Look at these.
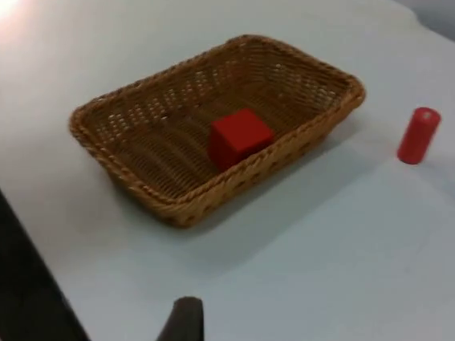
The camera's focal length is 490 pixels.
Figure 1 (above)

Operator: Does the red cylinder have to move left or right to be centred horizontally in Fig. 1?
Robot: Left
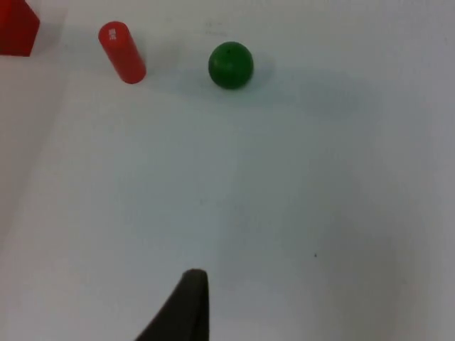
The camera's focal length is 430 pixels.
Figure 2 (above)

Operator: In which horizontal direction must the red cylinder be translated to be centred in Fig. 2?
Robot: Right
